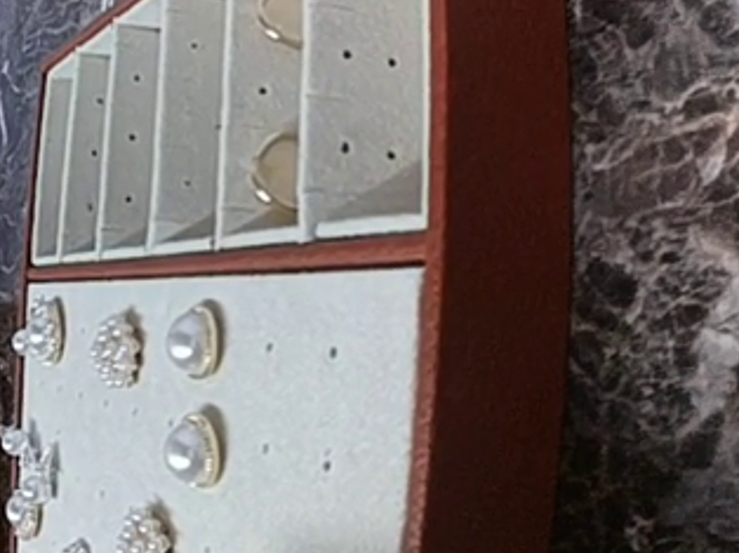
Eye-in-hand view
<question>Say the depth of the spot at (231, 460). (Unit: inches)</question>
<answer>4.5in</answer>
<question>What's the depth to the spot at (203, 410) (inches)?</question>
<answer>4.8in</answer>
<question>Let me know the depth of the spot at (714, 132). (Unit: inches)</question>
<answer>3.4in</answer>
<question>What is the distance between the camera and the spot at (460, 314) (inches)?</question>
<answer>3.5in</answer>
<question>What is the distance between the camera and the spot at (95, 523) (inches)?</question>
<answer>5.9in</answer>
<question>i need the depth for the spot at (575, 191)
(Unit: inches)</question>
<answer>4.0in</answer>
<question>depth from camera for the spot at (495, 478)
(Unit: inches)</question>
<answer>3.6in</answer>
